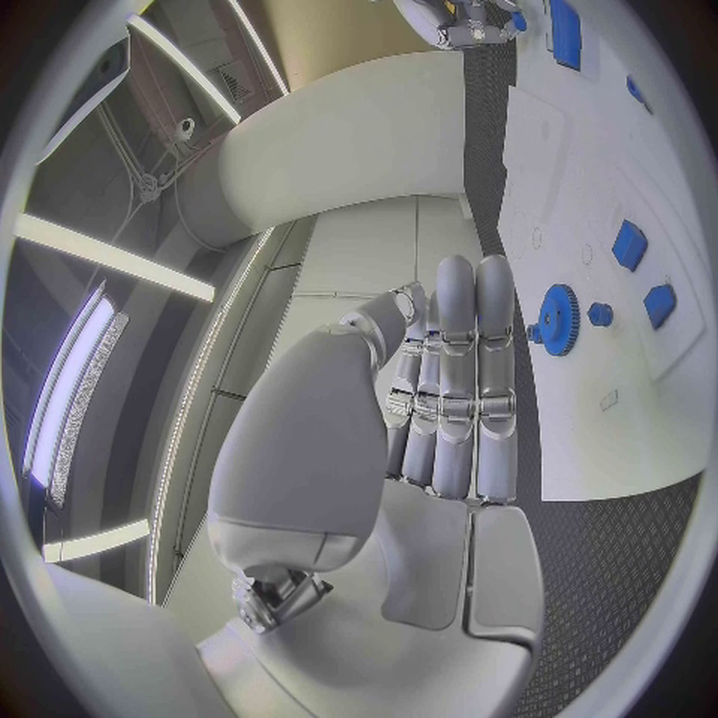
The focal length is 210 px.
Q1. please estimate depth for pixel (430, 168)
Round it.
A1. 119 cm.

Q2. Find the distance between pixel (464, 213) and the camera. Round it.
A2. The depth is 137 cm.

Q3. the depth at pixel (374, 252)? Round it.
A3. I'd estimate 137 cm.

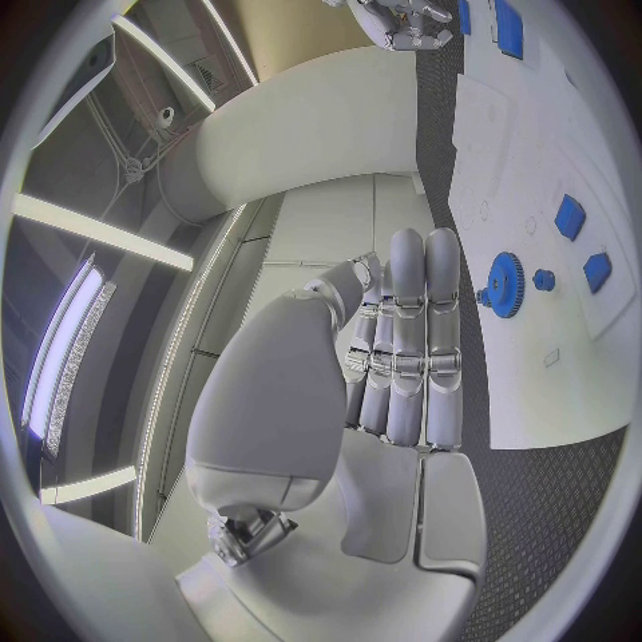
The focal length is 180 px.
Q4. please estimate depth for pixel (475, 202)
Round it.
A4. 20 cm.

Q5. Find the distance between pixel (363, 248) and the camera. Round it.
A5. The depth is 123 cm.

Q6. the depth at pixel (185, 189)? Round it.
A6. I'd estimate 125 cm.

